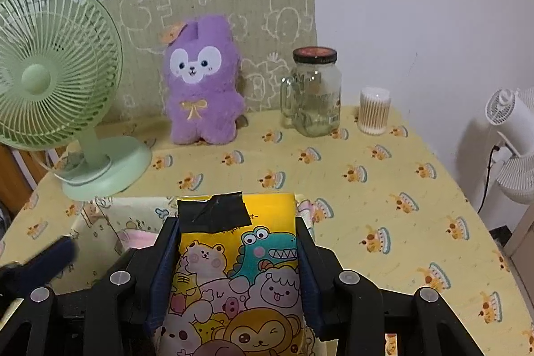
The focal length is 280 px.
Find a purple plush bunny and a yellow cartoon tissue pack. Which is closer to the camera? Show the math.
Purple plush bunny: at (205, 103), depth ≈ 43.9 cm
Yellow cartoon tissue pack: at (235, 316), depth ≈ 8.2 cm
Depths: 8.2 < 43.9
Answer: yellow cartoon tissue pack
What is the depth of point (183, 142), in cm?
48.2
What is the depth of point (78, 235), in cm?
20.3
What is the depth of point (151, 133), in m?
0.530
